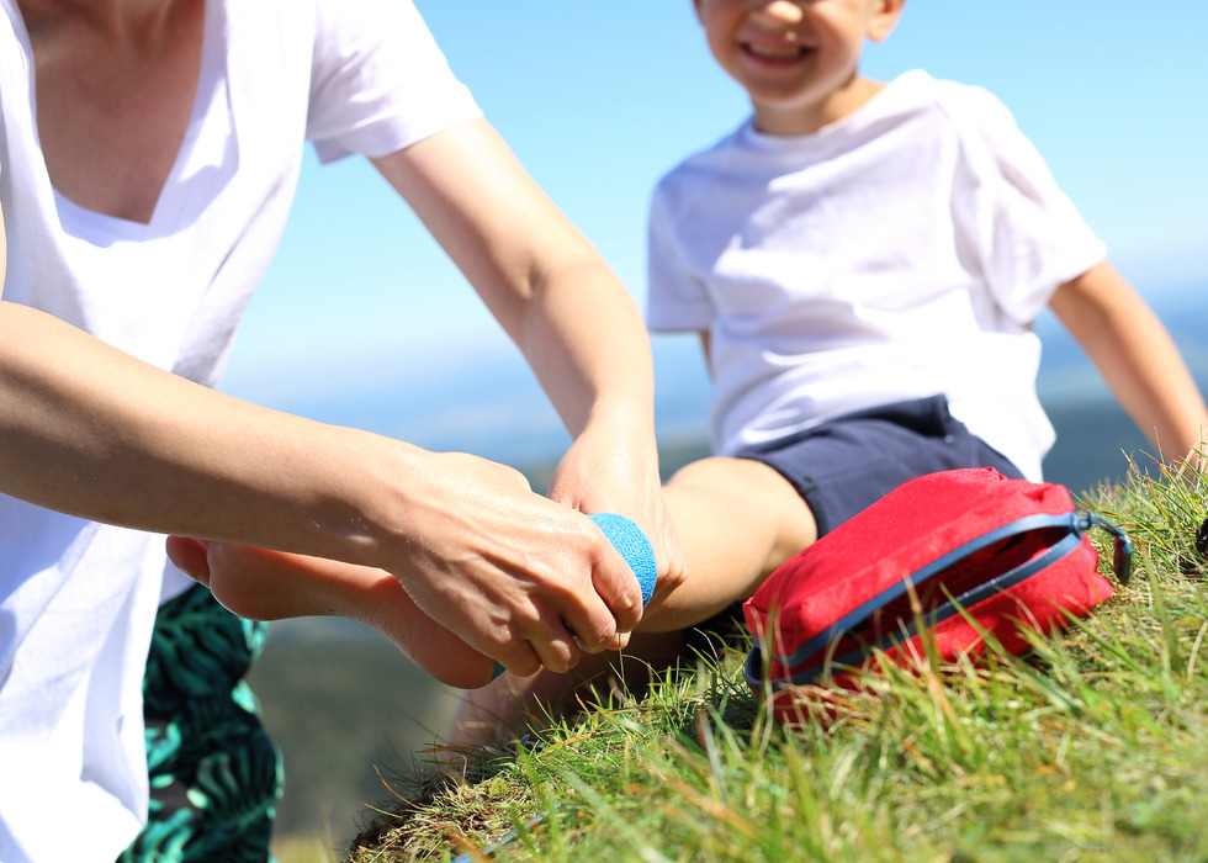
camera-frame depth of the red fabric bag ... 65 cm.
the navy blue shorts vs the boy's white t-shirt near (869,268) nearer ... The navy blue shorts.
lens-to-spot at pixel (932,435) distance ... 100 cm.
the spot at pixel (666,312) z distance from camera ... 124 cm.
